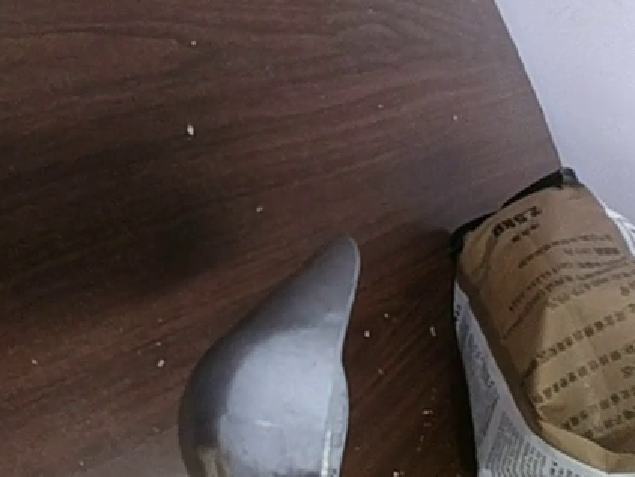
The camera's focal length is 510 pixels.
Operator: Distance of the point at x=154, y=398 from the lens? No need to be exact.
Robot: 20 cm
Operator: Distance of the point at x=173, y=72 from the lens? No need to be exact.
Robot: 24 cm
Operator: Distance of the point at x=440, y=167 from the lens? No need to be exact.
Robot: 39 cm
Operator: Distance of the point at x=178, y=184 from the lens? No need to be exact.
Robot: 23 cm
